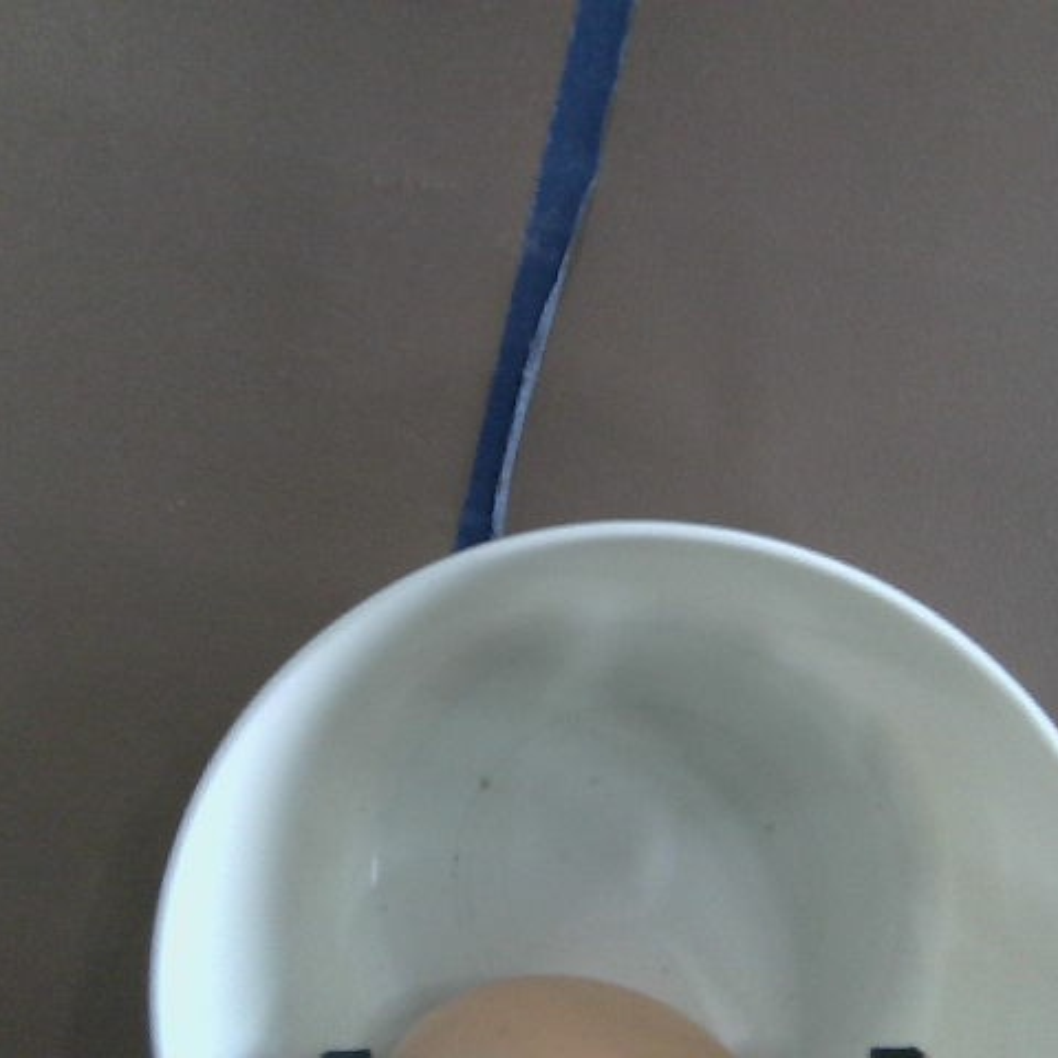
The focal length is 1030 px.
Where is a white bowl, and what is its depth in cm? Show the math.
Position in the image: (691, 765)
Endpoints: (654, 523), (654, 995)
Apparent size = 995 - 523 = 472 px
Actual size ~ 7.9 cm
Distance from the camera = focal length * actual size / apparent size = 1030 * 7.9 / 472 = 17.2 cm
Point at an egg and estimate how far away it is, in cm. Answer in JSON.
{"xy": [519, 1015], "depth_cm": 16.5}
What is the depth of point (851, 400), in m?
0.18
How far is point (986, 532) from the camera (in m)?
0.17
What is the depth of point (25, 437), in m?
0.18
